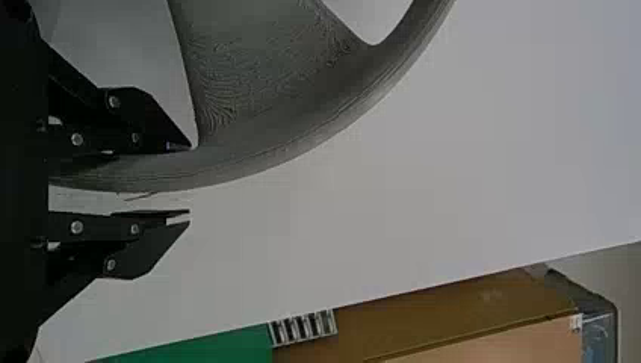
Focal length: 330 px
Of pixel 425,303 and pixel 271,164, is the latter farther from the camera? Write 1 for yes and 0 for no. 0
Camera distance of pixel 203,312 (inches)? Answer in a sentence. Looking through the camera, pixel 203,312 is about 10.3 inches away.
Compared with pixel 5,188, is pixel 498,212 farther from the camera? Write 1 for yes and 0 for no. 1
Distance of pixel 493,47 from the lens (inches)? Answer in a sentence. The range from the camera to pixel 493,47 is 9.2 inches.
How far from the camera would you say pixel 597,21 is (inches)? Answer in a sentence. Pixel 597,21 is at a depth of 9.3 inches.
